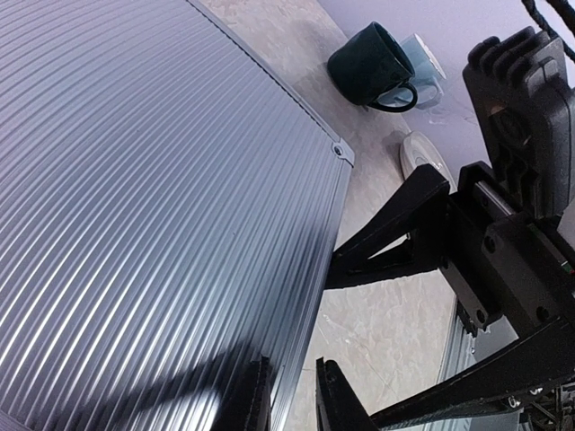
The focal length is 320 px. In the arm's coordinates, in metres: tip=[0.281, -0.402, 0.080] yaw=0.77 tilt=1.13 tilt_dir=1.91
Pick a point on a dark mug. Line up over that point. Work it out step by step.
Dark mug: at (370, 66)
Spot straight below the gripper: (272, 373)
Error right in the picture ≈ 0.146 m
Error up in the picture ≈ 0.320 m
Picture right, in the arm's axes = (cos(yaw), sin(yaw)) = (cos(0.77), sin(0.77)) = (0.718, 0.696)
Picture up, in the arm's axes = (-sin(yaw), cos(yaw)) = (-0.696, 0.718)
Move = error right × picture right + error up × picture up = 0.146 × (0.718, 0.696) + 0.320 × (-0.696, 0.718) = (-0.118, 0.331) m
New position = tip + move = (0.281, -0.402) + (-0.118, 0.331) = (0.163, -0.071) m
Length of the move = √((-0.118)² + 0.331²) = 0.351 m
Already lined up (within 0.02 m)? 0.351 ≥ 0.02, so no
